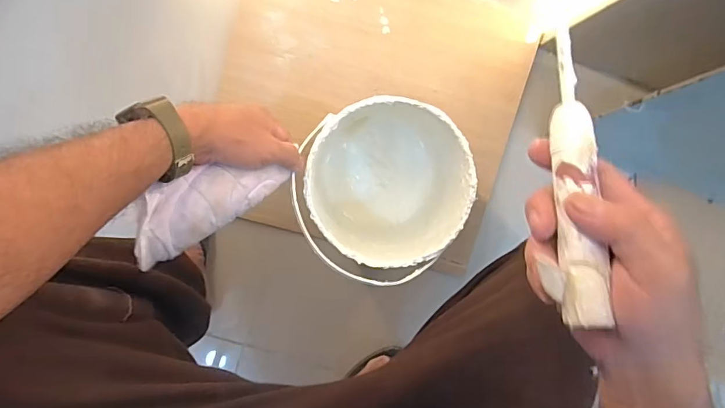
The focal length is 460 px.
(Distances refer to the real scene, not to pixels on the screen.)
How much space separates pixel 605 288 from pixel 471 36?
0.50m

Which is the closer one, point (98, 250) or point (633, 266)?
point (633, 266)

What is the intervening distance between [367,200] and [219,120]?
322mm

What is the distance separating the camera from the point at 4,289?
222 mm

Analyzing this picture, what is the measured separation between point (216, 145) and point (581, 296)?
272 millimetres

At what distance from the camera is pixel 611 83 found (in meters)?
0.70

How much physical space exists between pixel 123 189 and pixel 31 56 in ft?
1.68

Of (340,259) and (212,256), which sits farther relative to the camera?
(212,256)

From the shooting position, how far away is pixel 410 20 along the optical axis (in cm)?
65.2

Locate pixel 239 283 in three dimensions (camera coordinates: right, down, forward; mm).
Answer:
(-185, 119, 695)

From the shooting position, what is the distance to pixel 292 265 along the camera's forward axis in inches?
26.43

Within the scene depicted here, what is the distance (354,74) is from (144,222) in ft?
1.32

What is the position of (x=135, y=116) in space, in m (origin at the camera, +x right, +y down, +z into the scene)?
(-0.160, -0.062, 0.326)

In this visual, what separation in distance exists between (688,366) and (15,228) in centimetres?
34.1

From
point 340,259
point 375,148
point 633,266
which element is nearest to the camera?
point 633,266

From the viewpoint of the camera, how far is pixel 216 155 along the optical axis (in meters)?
0.37

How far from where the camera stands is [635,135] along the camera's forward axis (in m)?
0.84

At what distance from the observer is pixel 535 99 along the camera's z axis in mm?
664

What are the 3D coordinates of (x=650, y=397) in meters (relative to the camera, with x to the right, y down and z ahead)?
(0.155, 0.104, 0.249)

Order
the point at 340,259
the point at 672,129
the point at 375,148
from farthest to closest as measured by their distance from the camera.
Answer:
the point at 672,129
the point at 375,148
the point at 340,259

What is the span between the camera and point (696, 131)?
0.75m

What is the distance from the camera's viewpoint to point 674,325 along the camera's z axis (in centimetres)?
22.5

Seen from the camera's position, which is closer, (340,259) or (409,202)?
(340,259)
